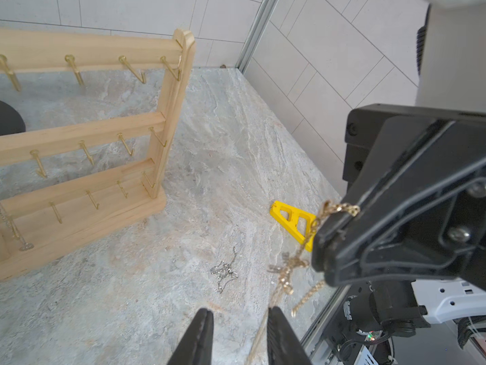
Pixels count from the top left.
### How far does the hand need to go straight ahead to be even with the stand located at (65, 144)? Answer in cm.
15.7

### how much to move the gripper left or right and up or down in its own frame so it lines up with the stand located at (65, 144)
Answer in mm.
left: 174; up: 20

